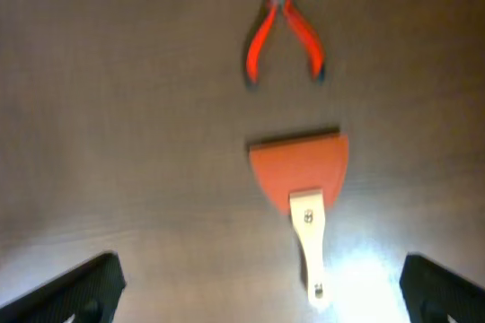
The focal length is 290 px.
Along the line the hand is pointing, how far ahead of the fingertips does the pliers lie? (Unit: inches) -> 9.0
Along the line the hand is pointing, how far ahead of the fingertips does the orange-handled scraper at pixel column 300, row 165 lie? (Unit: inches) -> 7.6
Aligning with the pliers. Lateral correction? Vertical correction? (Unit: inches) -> right 1.6, up 2.8
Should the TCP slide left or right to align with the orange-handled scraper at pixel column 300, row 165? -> right
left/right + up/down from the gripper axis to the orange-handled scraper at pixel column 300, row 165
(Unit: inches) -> right 1.6, down 2.2
